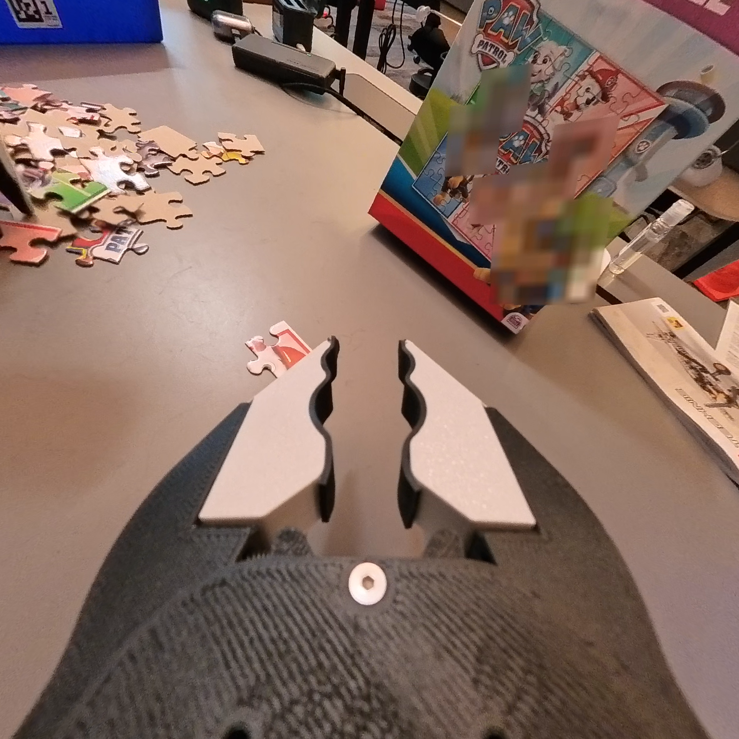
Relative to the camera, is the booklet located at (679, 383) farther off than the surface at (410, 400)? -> yes
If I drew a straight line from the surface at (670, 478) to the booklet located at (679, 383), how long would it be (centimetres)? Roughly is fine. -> 11
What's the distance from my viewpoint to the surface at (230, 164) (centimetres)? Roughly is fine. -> 31
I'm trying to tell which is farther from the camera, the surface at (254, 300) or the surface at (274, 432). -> surface at (254, 300)
